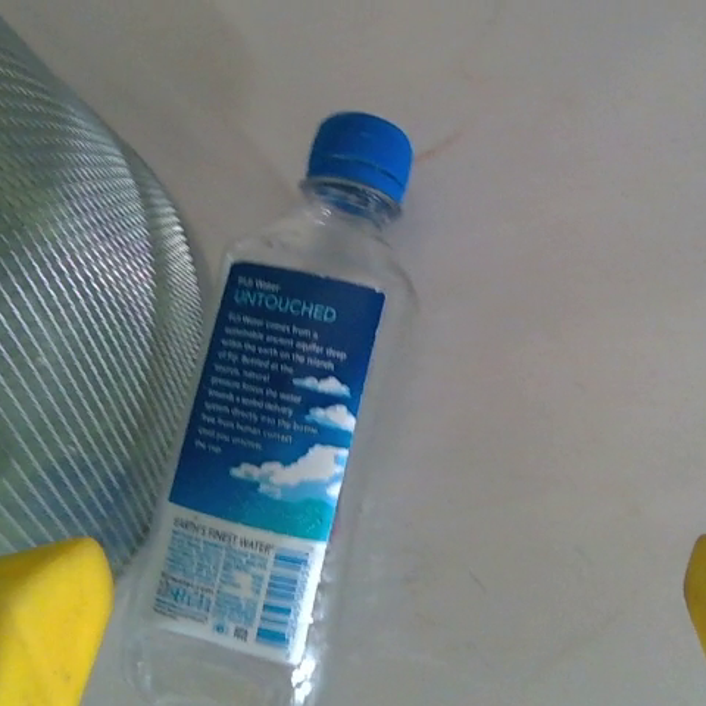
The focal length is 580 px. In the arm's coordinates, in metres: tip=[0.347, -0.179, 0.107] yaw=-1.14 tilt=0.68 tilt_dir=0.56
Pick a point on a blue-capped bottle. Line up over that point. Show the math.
Blue-capped bottle: pixel (230, 609)
Spot straight below the gripper: (425, 527)
Error right in the picture ≈ -0.042 m
Error up in the picture ≈ -0.015 m
Picture right, in the arm's axes = (cos(yaw), sin(yaw)) = (cos(-1.14), sin(-1.14)) = (0.418, -0.909)
Picture up, in the arm's axes = (-sin(yaw), cos(yaw)) = (0.909, 0.418)
Move = error right × picture right + error up × picture up = -0.042 × (0.418, -0.909) + (-0.015) × (0.909, 0.418) = (-0.031, 0.032) m
New position = tip + move = (0.347, -0.179) + (-0.031, 0.032) = (0.316, -0.147) m
Distance to move = √((-0.031)² + 0.032²) = 0.045 m
Lined up before moving (within 0.02 m)? 0.045 ≥ 0.02, so no
